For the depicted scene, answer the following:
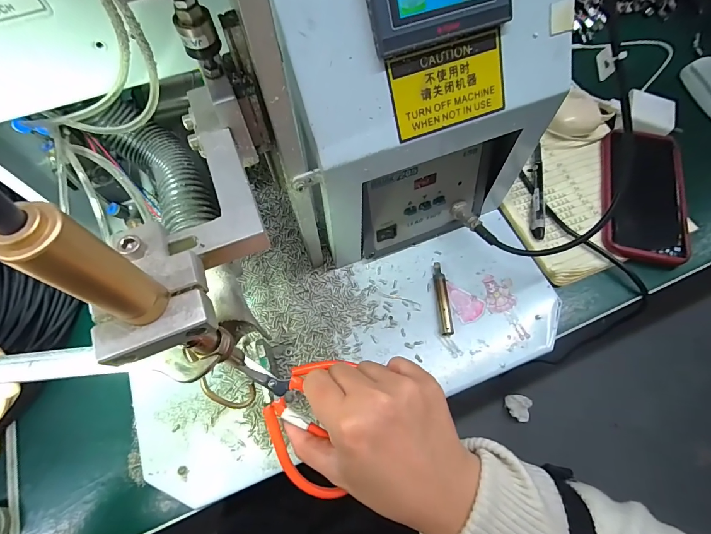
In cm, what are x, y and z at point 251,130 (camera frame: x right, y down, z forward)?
(-5.6, -7.3, 19.5)

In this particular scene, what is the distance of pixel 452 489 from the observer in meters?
0.195

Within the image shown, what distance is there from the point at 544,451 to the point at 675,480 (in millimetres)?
357

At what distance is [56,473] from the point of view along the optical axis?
0.314 m

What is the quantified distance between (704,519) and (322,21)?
60.09 inches

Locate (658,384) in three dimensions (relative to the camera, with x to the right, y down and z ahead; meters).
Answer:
(0.918, 0.356, 1.101)

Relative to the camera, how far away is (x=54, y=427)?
0.328 m

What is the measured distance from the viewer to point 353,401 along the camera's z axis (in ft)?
0.658

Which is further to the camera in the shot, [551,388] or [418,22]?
[551,388]

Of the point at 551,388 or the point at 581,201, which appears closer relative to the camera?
the point at 581,201

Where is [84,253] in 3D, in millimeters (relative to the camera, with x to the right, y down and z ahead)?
(-72, -4, 97)

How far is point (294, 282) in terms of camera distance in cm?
35.7

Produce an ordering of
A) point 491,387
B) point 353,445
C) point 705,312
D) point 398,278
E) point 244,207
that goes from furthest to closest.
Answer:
point 705,312 → point 491,387 → point 398,278 → point 353,445 → point 244,207

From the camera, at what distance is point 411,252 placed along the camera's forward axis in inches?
14.64

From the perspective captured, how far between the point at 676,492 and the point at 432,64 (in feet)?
4.863

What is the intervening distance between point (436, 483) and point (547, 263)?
0.855ft

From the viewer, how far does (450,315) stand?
33.6 cm

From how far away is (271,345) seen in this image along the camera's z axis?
332 millimetres

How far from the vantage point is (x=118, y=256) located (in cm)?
10.9

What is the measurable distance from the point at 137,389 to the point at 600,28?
74.7 cm

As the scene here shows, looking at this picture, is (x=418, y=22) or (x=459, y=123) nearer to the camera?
(x=418, y=22)

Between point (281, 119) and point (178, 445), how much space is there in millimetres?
273

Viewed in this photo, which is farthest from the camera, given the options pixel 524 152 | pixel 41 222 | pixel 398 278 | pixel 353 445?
pixel 398 278
